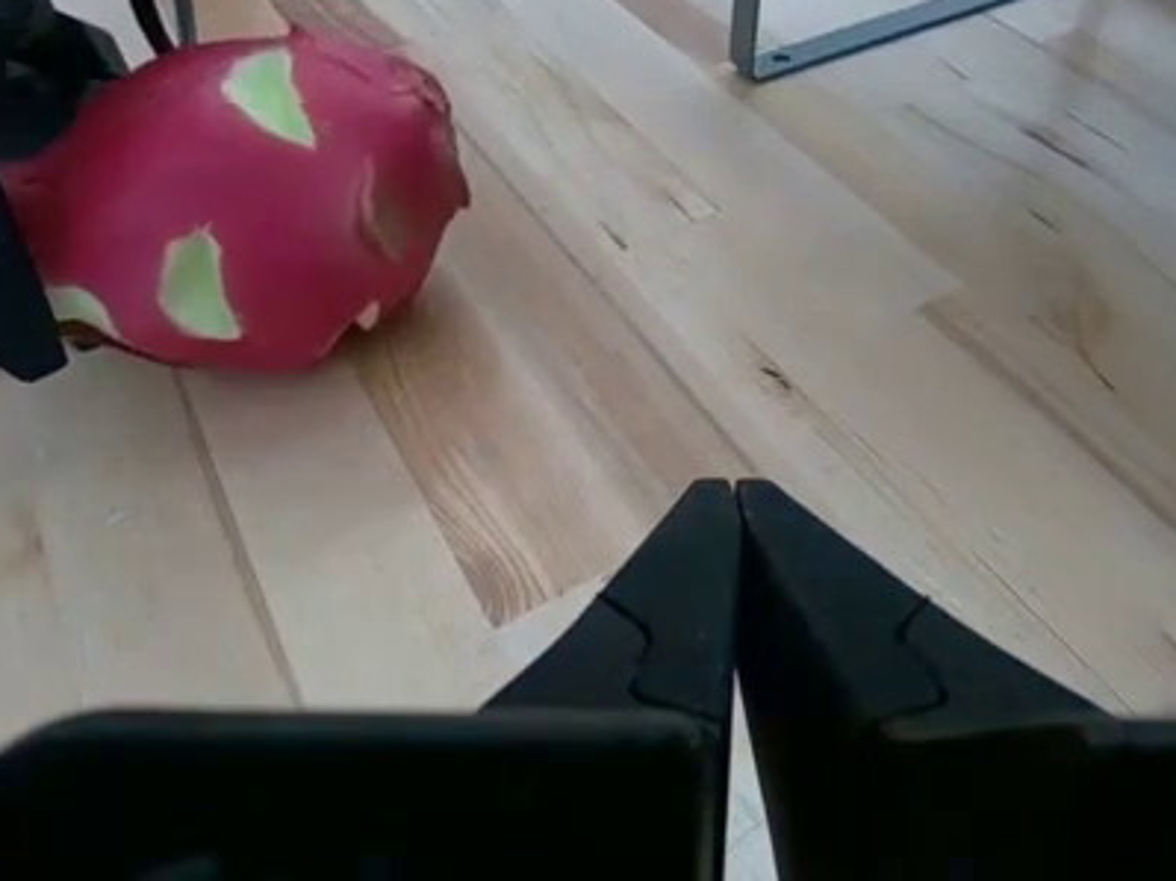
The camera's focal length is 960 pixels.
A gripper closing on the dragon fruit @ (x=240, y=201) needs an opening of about 0.11 m.
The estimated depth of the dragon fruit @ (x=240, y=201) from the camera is 0.23 m.
